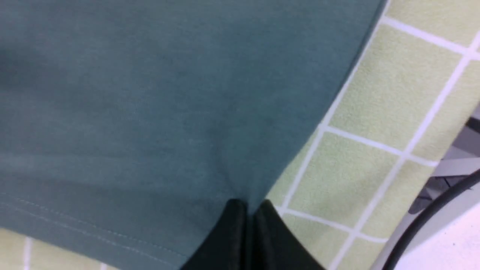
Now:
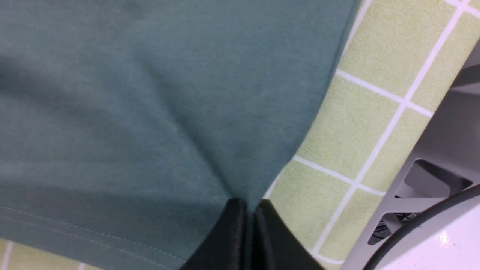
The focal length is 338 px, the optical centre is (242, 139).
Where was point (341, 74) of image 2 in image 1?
[389, 24]
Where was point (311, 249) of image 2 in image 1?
[351, 228]
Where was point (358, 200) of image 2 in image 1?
[407, 173]
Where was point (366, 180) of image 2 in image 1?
[418, 149]
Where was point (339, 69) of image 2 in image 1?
[387, 16]
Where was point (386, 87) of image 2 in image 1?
[446, 36]
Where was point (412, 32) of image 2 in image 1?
out of view
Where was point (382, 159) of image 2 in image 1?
[438, 125]
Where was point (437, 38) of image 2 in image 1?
out of view
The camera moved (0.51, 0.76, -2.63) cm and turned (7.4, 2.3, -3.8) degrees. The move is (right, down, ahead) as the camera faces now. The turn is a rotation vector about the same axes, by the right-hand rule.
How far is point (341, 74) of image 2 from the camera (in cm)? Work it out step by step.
In image 1: (389, 24)
Lens distortion: small
Corrected for the turn = (389, 24) rotated by (-7.4, -2.3, 3.8) degrees = (374, 81)
Shift in x = 374 - 341 = 33 px
Pixels from centre = 374 - 242 = 132 px
Depth = (focal length × move right - pixels from centre × move ahead) / shift = (338 × 0.51 - 132 × (-2.63)) / 33 = (172.38 - (-347.16)) / 33 = 519.54 / 33 = 15.7 cm
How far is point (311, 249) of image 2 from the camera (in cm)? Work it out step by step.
In image 1: (351, 228)
Lens distortion: small
Corrected for the turn = (351, 228) rotated by (-7.4, -2.3, 3.8) degrees = (333, 282)
Shift in y = 282 - 249 = 33 px
Pixels from centre = 282 - 139 = 143 px
Depth = (focal length × move down - pixels from centre × move ahead) / shift = (338 × 0.76 - 143 × (-2.63)) / 33 = (256.88 - (-376.09)) / 33 = 632.97 / 33 = 19.2 cm
